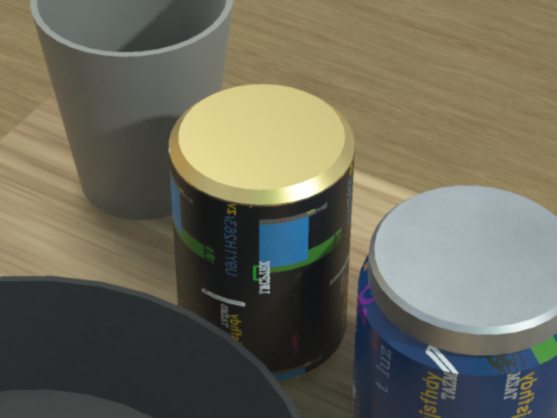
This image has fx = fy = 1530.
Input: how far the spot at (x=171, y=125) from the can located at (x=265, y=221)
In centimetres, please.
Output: 11.8 centimeters
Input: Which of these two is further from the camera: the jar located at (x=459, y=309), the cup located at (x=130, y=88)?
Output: the cup
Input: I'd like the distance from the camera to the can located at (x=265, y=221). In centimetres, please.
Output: 58.6 centimeters
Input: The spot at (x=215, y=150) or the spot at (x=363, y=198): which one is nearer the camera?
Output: the spot at (x=215, y=150)
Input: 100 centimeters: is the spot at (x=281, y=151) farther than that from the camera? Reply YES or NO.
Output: NO
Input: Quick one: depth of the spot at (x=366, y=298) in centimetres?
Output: 58.0 centimeters
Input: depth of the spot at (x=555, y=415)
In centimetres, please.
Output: 59.3 centimeters
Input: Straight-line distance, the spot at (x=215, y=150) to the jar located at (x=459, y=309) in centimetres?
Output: 11.7 centimeters
